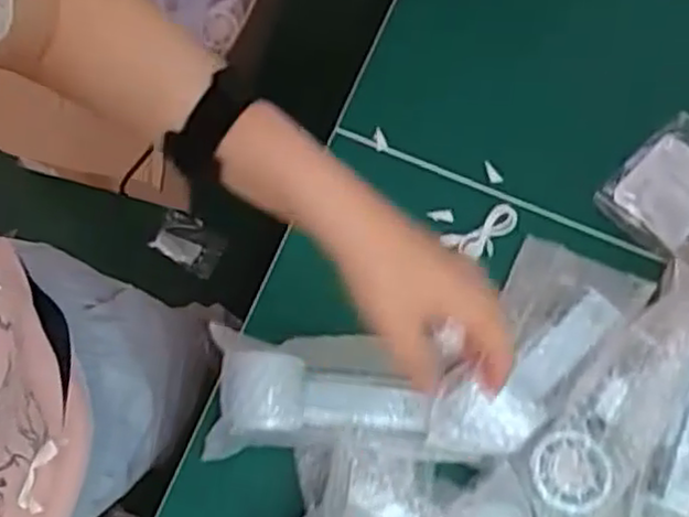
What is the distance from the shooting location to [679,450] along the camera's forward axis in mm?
583

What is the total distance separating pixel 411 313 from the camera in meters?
0.402

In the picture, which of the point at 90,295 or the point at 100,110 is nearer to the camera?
the point at 100,110

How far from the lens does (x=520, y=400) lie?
22.57 inches

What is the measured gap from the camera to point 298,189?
38.1cm

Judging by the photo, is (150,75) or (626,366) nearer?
(150,75)

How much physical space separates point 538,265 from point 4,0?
0.472 m

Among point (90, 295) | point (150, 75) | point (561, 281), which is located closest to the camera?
point (150, 75)

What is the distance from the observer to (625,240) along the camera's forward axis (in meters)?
0.678

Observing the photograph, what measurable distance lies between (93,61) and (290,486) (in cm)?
34.9

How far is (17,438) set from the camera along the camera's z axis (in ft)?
1.138

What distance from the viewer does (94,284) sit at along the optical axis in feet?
1.787

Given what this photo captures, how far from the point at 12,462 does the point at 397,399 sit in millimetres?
306

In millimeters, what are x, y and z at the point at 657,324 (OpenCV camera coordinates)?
(223, 49, 586)

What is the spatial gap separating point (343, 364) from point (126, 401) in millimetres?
166

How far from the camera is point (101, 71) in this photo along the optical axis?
373mm

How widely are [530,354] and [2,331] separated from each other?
42.0cm

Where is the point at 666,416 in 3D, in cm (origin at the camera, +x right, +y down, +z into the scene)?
(22.1, 11.1, 56.2)

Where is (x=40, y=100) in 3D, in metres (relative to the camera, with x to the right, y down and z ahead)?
(-0.427, -0.221, 1.058)

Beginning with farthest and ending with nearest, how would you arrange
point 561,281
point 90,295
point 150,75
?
1. point 561,281
2. point 90,295
3. point 150,75

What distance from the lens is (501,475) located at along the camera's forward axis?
56.5 centimetres

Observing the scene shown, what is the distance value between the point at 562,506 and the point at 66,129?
0.851 metres

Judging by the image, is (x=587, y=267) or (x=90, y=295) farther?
(x=587, y=267)
